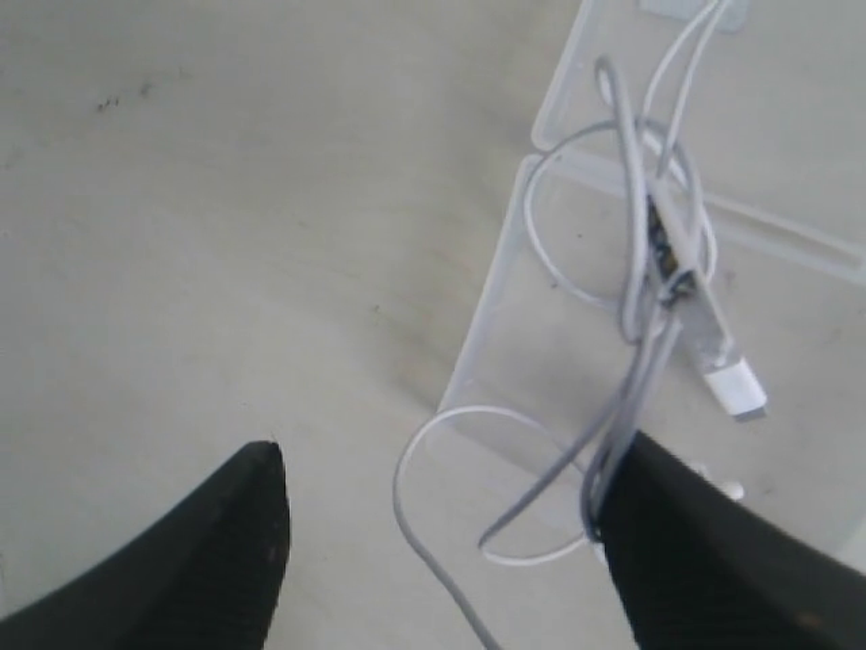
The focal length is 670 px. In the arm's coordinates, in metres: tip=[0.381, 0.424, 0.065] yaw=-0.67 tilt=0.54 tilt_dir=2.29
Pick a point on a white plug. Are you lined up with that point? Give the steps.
White plug: at (734, 390)
Where the gripper would land: (580, 355)
Offset right in the image ≈ 0.040 m
Offset up in the image ≈ 0.000 m
Image right, in the arm's axes = (cos(yaw), sin(yaw)) = (cos(-0.67), sin(-0.67)) = (0.784, -0.621)
Image up, in the arm's axes = (-sin(yaw), cos(yaw)) = (0.621, 0.784)
Move = offset right × image right + offset up × image up = 0.040 × (0.784, -0.621) + 0.000 × (0.621, 0.784) = (0.031, -0.025) m
New position = tip + move = (0.381, 0.424) + (0.031, -0.025) = (0.412, 0.399) m
Distance to move = √(0.031² + (-0.025)²) = 0.040 m
Lined up (within 0.02 m)? 0.040 ≥ 0.02, so no
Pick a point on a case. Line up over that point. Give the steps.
Case: at (528, 285)
Where the gripper would land: (580, 355)
Offset right in the image ≈ -0.017 m
Offset up in the image ≈ 0.018 m
Image right, in the arm's axes = (cos(yaw), sin(yaw)) = (cos(-0.67), sin(-0.67)) = (0.784, -0.621)
Image up, in the arm's axes = (-sin(yaw), cos(yaw)) = (0.621, 0.784)
Move = offset right × image right + offset up × image up = -0.017 × (0.784, -0.621) + 0.018 × (0.621, 0.784) = (-0.002, 0.025) m
New position = tip + move = (0.381, 0.424) + (-0.002, 0.025) = (0.379, 0.449) m
Distance to move = √((-0.002)² + 0.025²) = 0.025 m
Lined up to begin with (within 0.02 m)? 0.025 ≥ 0.02, so no
